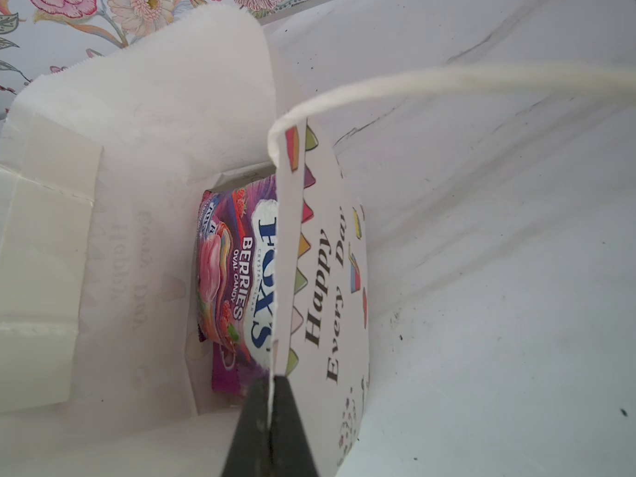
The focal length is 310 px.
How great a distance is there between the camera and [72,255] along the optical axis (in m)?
0.19

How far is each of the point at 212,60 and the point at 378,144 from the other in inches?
10.30

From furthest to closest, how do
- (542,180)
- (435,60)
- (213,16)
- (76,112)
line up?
(435,60), (542,180), (76,112), (213,16)

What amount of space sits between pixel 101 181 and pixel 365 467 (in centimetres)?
32.6

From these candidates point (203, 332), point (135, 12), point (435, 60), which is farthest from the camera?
point (135, 12)

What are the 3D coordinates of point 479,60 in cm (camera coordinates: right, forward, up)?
(18.1, 38.0, 19.2)

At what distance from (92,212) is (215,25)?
0.508 feet

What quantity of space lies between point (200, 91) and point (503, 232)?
0.988ft

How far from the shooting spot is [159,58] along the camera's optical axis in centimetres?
15.1

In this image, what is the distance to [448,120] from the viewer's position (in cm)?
37.1

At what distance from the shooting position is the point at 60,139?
18.1 cm

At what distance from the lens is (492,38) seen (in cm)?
38.3

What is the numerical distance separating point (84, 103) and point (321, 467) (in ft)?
0.76

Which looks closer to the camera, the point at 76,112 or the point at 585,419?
the point at 76,112

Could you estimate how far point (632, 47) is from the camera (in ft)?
1.15

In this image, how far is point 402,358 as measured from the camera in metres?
0.32

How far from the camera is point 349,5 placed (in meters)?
0.44

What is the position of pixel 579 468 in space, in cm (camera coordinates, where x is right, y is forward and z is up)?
(19.3, 28.5, -16.1)

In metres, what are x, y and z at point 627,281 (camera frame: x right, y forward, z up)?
(0.250, 0.306, -0.031)

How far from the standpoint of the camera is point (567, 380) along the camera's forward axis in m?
0.30

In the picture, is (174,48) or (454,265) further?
(454,265)

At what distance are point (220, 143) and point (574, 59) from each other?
37.4cm

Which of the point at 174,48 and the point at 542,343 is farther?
the point at 542,343
